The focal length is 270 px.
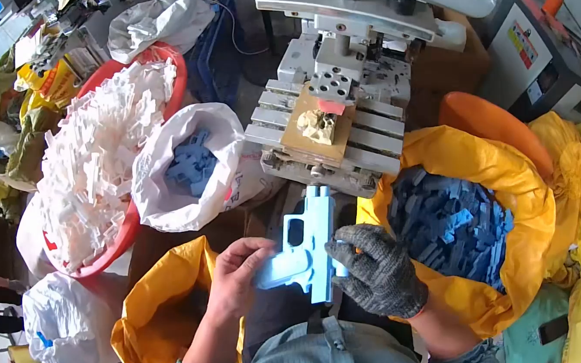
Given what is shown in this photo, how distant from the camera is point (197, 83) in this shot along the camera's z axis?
1.12 metres

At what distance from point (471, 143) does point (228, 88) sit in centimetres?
132.2

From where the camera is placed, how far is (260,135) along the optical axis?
394 millimetres

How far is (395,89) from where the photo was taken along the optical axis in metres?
0.51

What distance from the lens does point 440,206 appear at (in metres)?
0.62

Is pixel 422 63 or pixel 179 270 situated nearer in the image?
pixel 179 270

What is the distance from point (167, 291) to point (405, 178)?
2.258 feet

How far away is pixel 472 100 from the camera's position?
0.53 metres

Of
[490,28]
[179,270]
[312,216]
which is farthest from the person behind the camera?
[490,28]

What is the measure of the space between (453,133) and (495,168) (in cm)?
12.3

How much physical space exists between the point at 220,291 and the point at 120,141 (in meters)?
0.68

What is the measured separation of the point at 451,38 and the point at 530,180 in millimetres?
866

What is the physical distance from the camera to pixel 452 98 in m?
0.55

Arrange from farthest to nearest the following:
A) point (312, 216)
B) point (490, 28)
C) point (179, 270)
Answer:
point (490, 28), point (179, 270), point (312, 216)

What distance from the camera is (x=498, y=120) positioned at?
487mm

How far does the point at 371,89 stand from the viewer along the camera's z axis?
515 millimetres

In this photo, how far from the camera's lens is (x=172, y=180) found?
3.166 ft

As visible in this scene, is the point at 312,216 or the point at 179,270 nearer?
the point at 312,216

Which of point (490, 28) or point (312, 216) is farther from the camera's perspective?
point (490, 28)

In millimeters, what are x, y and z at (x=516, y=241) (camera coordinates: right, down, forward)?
(509, 131, 429)

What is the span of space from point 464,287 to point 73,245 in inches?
43.11

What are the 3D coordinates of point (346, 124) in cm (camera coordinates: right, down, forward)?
(8.3, -8.4, 38.2)

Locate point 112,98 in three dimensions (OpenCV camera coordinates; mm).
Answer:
(-665, -315, 799)
